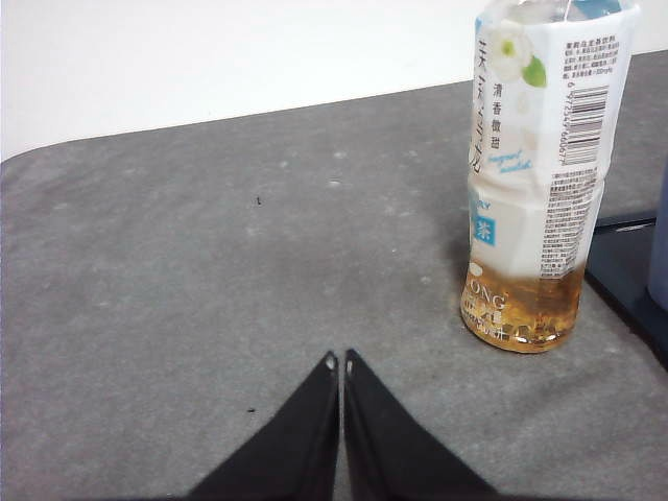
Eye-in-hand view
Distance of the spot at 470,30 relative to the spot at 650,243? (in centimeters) About 44.8 cm
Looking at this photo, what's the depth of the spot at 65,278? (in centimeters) About 37.8 cm
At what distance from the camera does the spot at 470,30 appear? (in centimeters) About 65.8 cm
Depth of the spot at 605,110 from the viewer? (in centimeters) About 16.5 cm
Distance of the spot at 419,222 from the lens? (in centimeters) About 39.2 cm
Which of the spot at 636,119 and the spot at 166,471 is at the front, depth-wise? The spot at 166,471
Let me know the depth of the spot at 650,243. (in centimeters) About 32.7 cm
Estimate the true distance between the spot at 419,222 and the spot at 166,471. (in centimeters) About 25.5 cm
